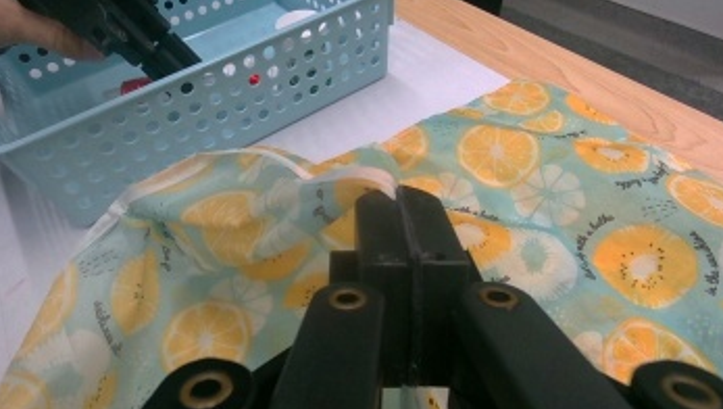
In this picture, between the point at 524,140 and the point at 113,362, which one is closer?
the point at 113,362

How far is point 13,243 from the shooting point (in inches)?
11.91

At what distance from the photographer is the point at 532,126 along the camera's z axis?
31.9cm

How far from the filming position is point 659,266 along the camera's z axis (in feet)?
0.804

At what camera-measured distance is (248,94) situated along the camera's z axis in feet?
1.027

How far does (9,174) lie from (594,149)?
1.408 feet

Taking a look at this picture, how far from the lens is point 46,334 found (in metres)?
0.196

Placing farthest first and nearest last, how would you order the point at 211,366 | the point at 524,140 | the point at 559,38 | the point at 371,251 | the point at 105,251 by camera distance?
the point at 559,38 > the point at 524,140 > the point at 105,251 > the point at 371,251 > the point at 211,366

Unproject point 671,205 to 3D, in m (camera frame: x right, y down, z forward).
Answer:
(0.174, 0.001, 0.255)

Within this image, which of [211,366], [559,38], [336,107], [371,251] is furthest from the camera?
[559,38]

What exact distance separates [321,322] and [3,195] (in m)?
0.375

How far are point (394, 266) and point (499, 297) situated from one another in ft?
0.061

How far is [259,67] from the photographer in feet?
0.993

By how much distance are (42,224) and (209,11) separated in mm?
264

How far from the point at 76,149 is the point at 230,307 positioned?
13.1 centimetres

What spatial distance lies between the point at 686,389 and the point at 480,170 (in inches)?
9.68

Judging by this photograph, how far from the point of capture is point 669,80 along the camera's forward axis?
1374mm

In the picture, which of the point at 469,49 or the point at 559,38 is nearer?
the point at 469,49

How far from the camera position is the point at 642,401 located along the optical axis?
0.058 m

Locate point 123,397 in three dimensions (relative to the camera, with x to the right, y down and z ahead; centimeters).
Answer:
(-11.7, 9.5, 22.0)

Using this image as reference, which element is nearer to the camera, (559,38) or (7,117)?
(7,117)

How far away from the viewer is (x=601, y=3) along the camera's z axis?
1.587 metres

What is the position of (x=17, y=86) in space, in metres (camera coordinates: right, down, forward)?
(-0.298, -0.102, 0.383)
